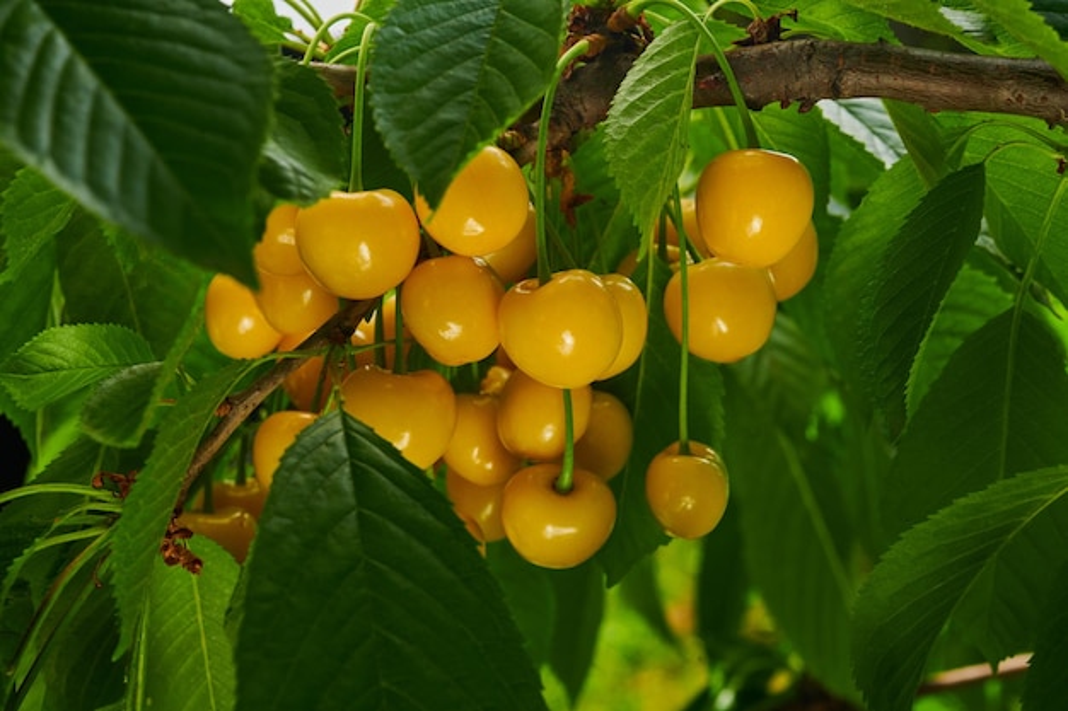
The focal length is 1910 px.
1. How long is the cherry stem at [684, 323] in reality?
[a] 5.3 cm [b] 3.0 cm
[a] 5.3 cm
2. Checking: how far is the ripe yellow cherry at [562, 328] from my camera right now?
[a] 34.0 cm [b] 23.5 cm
[a] 34.0 cm
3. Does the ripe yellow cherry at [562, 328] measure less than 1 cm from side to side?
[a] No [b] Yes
[a] No
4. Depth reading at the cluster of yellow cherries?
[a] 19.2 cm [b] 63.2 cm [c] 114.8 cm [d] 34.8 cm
[d] 34.8 cm
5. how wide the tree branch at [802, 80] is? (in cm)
1.2 cm
